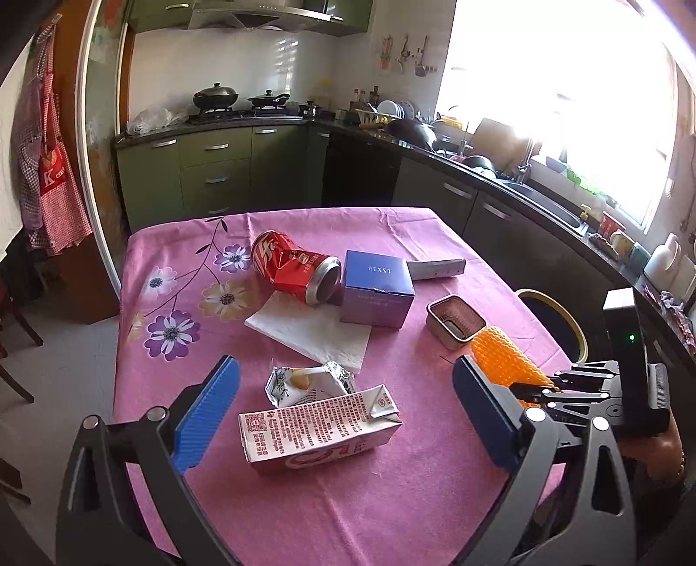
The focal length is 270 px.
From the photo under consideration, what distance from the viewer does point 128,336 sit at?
0.234 m

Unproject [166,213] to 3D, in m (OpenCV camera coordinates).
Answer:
(-1.127, -0.448, 1.375)

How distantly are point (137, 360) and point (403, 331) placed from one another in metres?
0.311

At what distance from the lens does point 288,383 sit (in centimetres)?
20.1

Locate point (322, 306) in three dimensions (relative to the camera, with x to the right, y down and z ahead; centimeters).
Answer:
(-2.8, 2.6, 32.2)

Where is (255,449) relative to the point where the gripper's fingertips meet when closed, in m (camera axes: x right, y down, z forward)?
(-0.056, 0.069, 0.009)

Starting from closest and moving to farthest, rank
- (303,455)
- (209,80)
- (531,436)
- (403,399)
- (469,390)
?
(531,436) < (469,390) < (303,455) < (403,399) < (209,80)

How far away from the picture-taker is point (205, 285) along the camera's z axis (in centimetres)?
32.3

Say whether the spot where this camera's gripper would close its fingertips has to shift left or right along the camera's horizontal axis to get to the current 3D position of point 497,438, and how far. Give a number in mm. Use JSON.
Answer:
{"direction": "right", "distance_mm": 50}

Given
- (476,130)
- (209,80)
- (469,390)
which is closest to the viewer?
(469,390)

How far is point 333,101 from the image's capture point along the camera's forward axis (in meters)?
1.926

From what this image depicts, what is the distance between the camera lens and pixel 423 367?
277 millimetres

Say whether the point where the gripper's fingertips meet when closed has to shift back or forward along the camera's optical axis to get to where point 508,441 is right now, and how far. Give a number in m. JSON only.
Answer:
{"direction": "back", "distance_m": 0.070}

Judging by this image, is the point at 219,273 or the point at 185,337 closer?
the point at 185,337

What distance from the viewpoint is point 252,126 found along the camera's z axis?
4.497 ft

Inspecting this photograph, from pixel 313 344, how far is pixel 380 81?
2.068 metres

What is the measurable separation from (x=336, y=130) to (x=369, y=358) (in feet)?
4.789

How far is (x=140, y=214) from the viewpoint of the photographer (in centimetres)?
126.0

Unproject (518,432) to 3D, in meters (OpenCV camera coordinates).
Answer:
(0.053, 0.046, 0.060)

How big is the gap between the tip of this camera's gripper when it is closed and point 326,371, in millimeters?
88

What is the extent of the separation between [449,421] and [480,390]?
18.0 centimetres

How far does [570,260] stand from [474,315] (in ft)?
1.998

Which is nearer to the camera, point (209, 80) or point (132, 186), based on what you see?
point (132, 186)

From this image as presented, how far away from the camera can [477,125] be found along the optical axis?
1196 millimetres

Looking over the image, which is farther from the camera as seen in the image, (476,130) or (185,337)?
(476,130)

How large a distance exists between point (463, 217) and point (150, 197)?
5.513 feet

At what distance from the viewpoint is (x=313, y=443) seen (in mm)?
152
